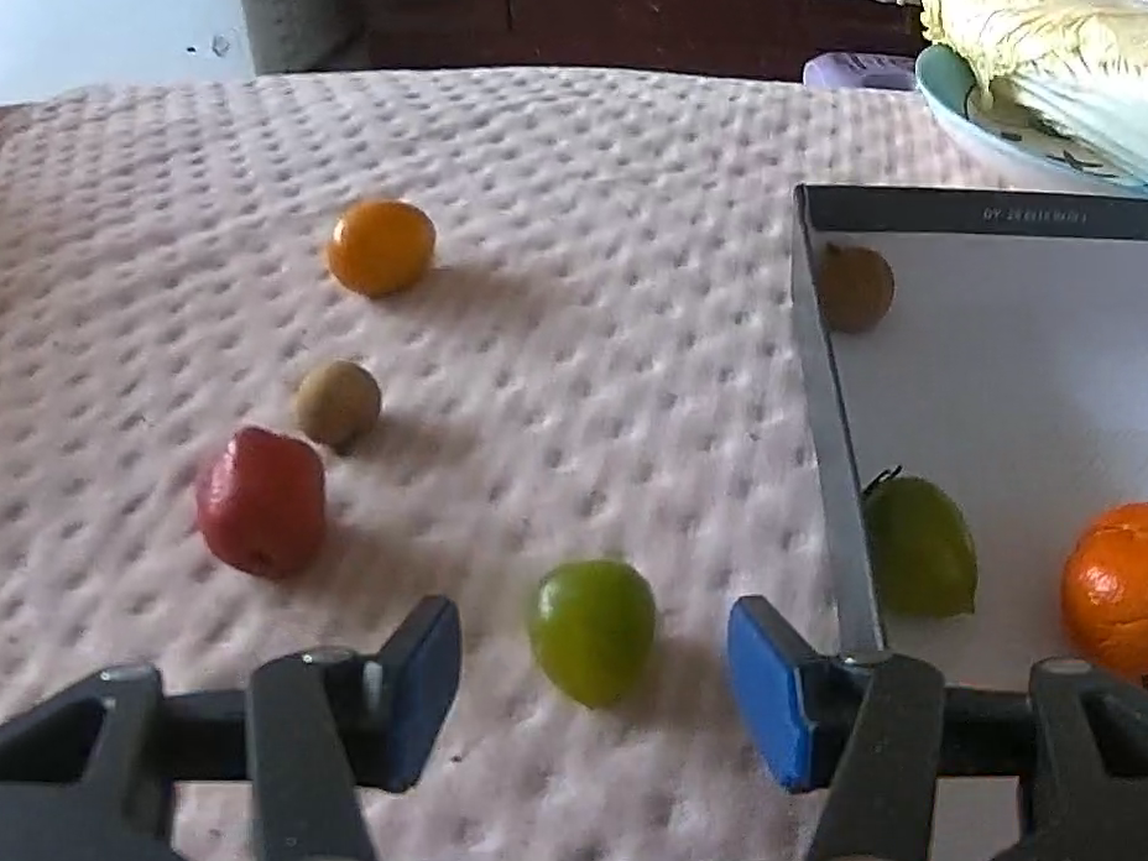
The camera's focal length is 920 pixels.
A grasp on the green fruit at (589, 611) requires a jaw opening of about 2.6 cm.
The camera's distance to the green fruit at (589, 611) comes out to 18.0 cm.
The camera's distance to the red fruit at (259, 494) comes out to 20.6 cm.
